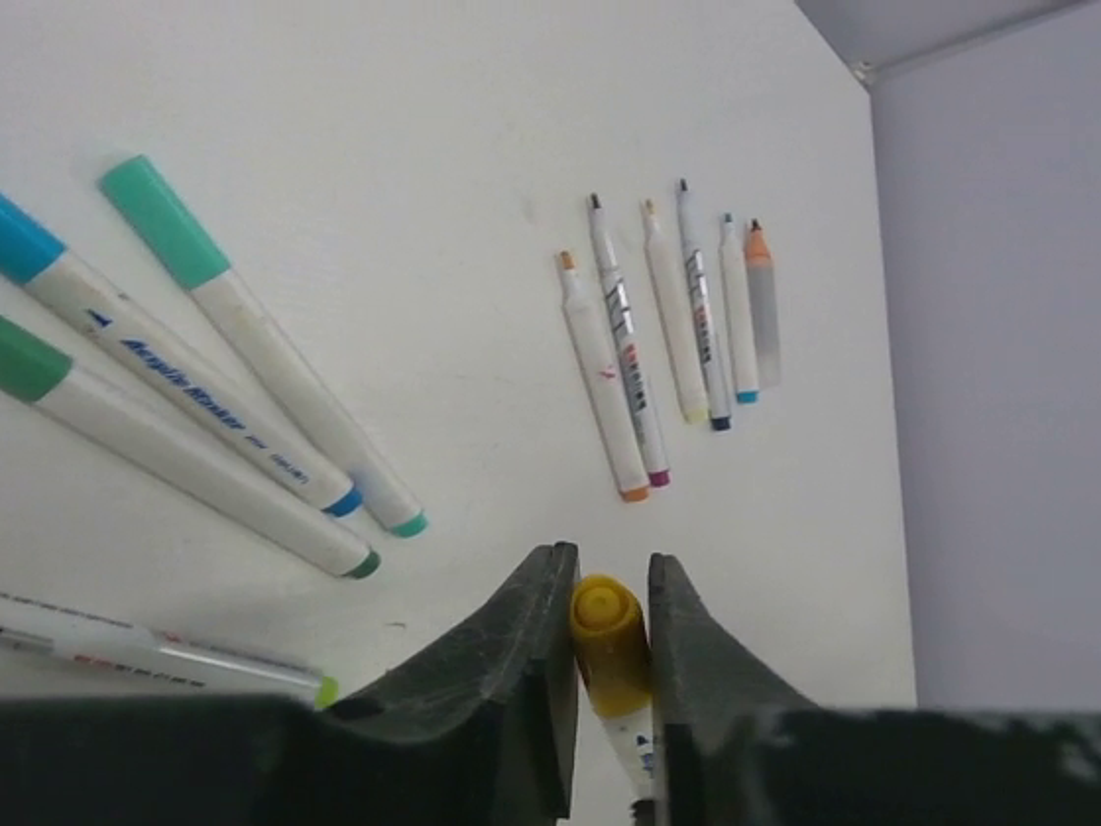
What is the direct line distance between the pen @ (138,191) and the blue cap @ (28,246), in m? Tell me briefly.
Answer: The actual distance between the pen @ (138,191) and the blue cap @ (28,246) is close to 0.029 m.
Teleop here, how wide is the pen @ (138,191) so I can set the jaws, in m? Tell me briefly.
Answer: From the image, the width of the pen @ (138,191) is estimated at 0.012 m.
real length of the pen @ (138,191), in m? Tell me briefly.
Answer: End to end, the pen @ (138,191) spans about 0.123 m.
